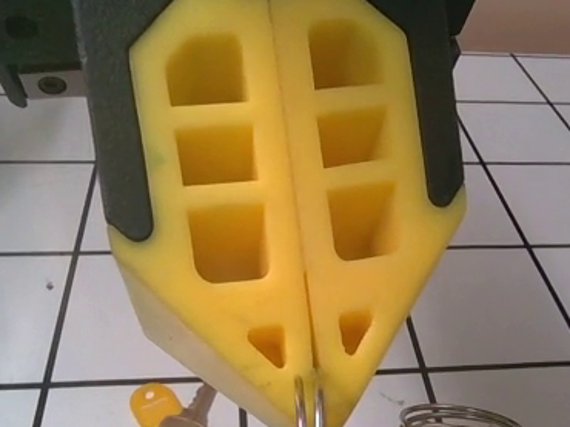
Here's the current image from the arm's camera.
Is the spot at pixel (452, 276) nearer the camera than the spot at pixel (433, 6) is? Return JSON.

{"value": false}

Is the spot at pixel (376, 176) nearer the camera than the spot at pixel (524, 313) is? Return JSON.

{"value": true}

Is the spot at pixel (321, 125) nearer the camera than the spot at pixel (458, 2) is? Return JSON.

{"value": true}

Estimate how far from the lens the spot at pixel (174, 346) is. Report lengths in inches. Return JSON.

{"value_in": 3.6}

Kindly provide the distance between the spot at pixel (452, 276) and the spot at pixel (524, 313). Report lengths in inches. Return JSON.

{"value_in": 1.9}

